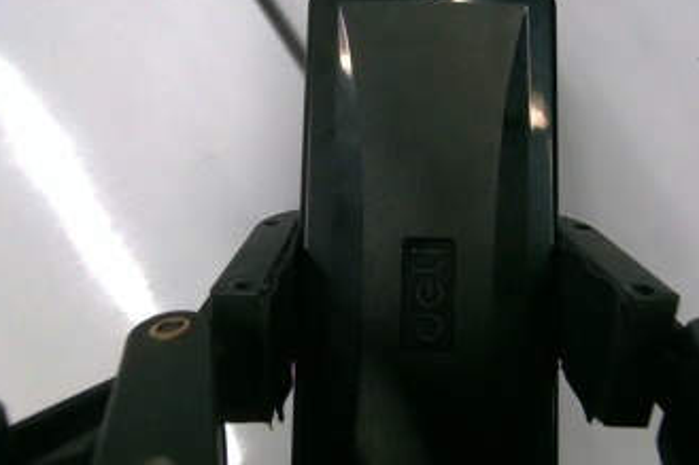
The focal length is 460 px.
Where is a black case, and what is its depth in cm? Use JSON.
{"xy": [428, 364], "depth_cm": 7.3}
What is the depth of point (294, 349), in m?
0.076
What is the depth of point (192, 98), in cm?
11.8
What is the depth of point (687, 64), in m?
0.134
